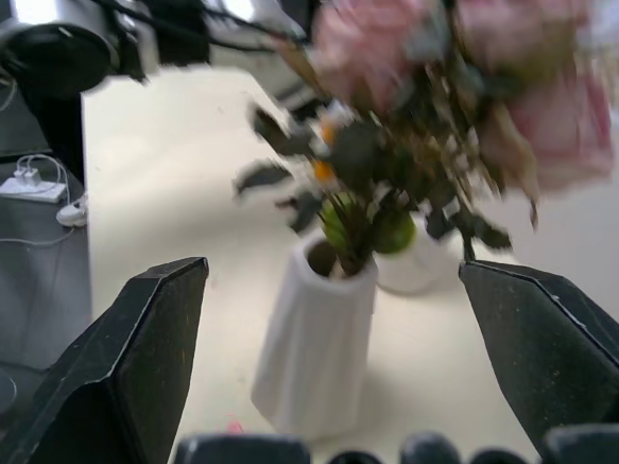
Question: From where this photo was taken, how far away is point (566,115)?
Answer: It's roughly 0.117 m from the lens.

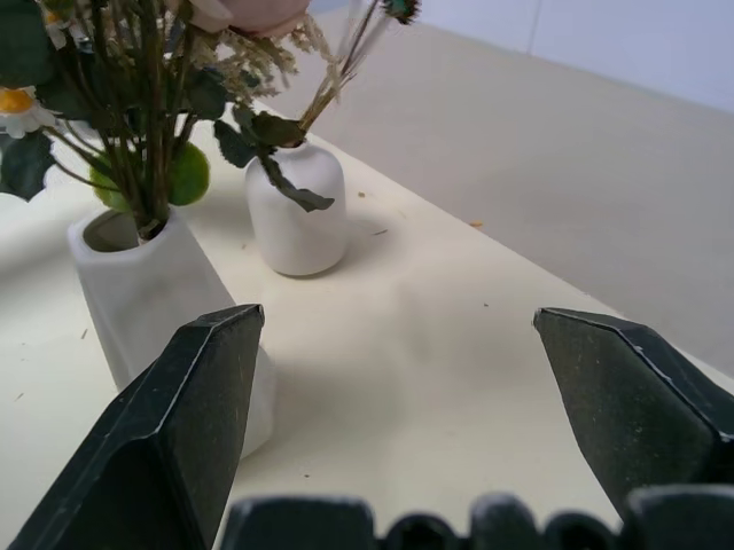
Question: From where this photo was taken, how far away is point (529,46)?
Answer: It's roughly 0.681 m from the lens.

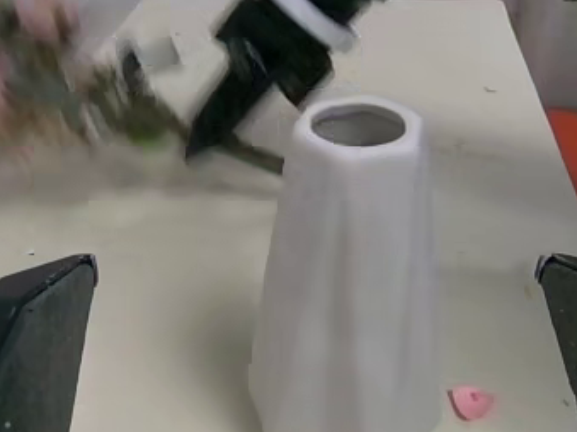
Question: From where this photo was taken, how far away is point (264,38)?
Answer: It's roughly 0.347 m from the lens.

